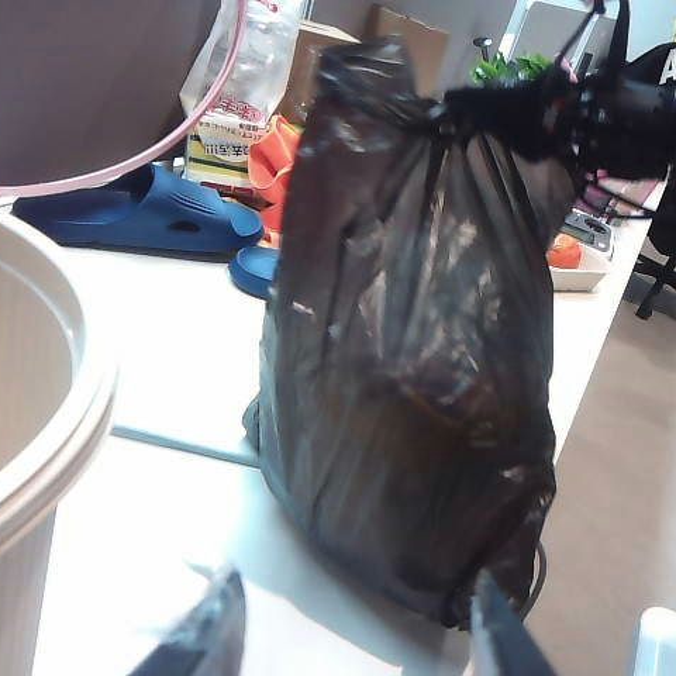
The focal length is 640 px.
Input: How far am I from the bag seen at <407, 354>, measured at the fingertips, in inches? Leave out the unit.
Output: 11.3
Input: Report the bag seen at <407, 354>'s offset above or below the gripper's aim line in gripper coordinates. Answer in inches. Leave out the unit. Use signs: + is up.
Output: -4.4
